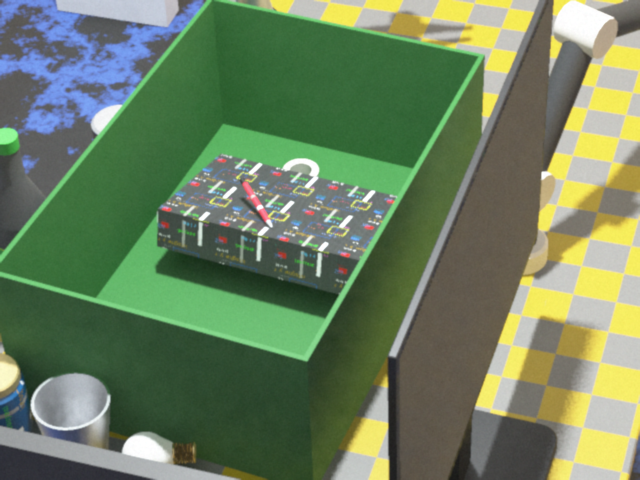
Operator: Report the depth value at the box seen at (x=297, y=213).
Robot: It's roughly 2.25 metres from the lens.
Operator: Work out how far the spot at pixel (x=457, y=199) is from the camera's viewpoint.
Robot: 1.61 metres from the camera.
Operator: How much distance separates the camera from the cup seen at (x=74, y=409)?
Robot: Maybe 2.06 metres.
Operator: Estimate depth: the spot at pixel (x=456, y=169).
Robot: Approximately 2.27 metres.
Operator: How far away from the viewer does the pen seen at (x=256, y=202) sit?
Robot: Depth: 2.23 metres.
